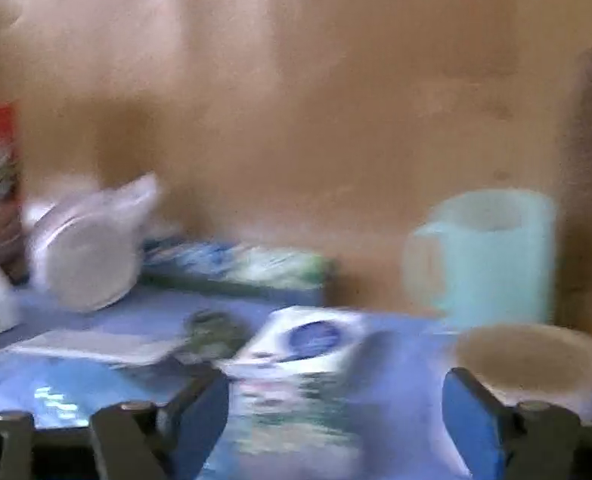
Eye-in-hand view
point (373, 313) distance to camera ... 451 millimeters
the floral packet at (296, 427) distance from the tape roll at (531, 367) ... 121 millimeters
camera range to the floral packet at (296, 427) ... 272 millimeters
point-to-point distance point (566, 148)–the wipes pack at (304, 344) ... 251 millimeters
the tape roll at (531, 367) z distance from camera ... 256 millimeters
distance camera to the wipes pack at (304, 344) ... 380 millimeters
point (182, 289) depth estimate ... 512 millimeters
distance from camera to point (533, 268) ... 366 millimeters
